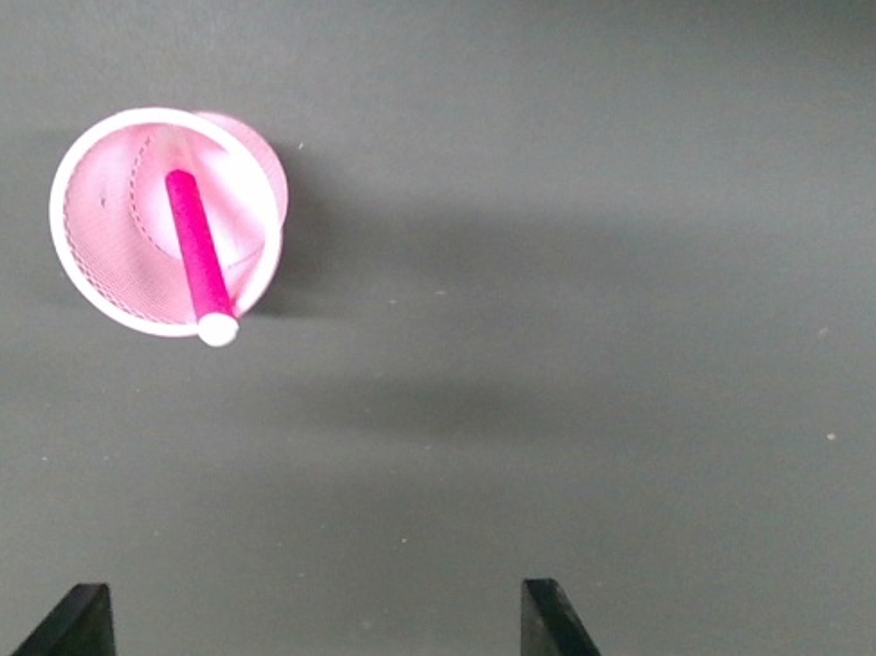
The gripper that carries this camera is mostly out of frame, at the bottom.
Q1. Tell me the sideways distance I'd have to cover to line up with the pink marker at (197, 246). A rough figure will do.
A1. 0.06 metres to the left to line up with the pink marker at (197, 246).

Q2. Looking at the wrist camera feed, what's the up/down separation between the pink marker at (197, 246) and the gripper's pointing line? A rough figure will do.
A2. Go 0.10 metres up.

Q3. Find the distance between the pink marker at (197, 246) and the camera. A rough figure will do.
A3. 0.29 metres, roughly.

